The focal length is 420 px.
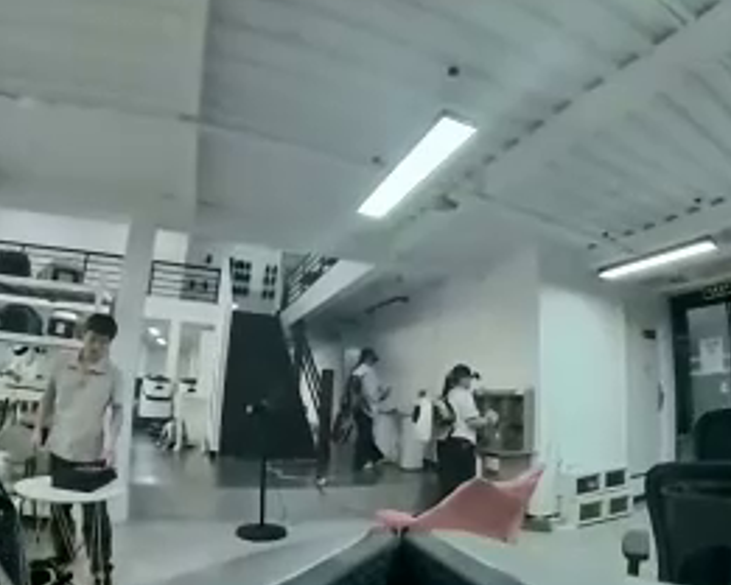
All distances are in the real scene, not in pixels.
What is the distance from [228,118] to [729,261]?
5.211 metres

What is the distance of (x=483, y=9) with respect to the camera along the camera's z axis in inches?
67.60

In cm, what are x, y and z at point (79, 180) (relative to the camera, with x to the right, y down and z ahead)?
(-264.1, -105.7, 350.7)

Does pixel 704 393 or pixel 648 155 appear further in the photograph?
pixel 704 393

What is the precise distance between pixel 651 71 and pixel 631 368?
3665 millimetres

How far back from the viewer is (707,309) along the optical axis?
14.305 feet

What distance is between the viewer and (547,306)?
399.1 cm

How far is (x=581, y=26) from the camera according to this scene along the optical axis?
5.586ft

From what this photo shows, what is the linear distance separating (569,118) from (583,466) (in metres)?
3.343

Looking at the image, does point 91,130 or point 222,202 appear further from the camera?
point 222,202

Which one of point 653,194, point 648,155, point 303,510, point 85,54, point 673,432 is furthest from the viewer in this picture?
point 673,432

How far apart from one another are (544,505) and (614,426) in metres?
1.267

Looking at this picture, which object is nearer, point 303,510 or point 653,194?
point 653,194

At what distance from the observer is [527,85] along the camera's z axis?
2.153 metres

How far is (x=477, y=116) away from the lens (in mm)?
2487

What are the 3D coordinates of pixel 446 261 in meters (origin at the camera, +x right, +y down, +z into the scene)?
(0.935, -0.361, 4.820)

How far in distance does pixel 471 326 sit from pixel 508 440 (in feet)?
4.485

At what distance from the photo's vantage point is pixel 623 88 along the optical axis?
1.925 metres

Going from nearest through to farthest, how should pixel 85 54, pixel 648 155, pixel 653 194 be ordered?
pixel 85 54 → pixel 648 155 → pixel 653 194

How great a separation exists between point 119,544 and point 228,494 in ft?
3.641

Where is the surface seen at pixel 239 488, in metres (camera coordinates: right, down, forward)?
(-1.172, 1.783, 3.583)

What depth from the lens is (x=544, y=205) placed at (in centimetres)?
349.7

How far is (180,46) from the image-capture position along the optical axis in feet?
6.676
